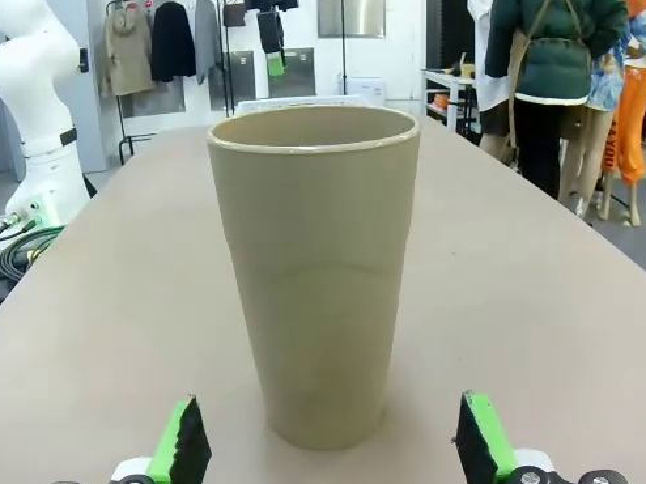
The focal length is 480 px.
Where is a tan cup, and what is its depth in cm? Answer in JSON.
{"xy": [313, 179], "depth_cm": 15.6}
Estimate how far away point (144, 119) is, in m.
3.990
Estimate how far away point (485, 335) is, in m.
0.312
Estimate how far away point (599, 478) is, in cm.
8.0
